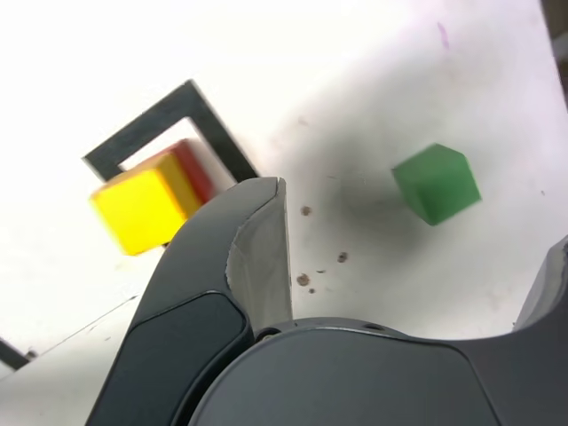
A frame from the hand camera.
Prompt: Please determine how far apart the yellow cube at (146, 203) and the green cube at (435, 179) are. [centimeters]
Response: 18.6

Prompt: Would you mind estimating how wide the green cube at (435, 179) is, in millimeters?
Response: 48

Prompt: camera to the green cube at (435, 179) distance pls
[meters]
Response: 0.237

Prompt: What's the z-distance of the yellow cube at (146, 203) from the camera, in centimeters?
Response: 18.1

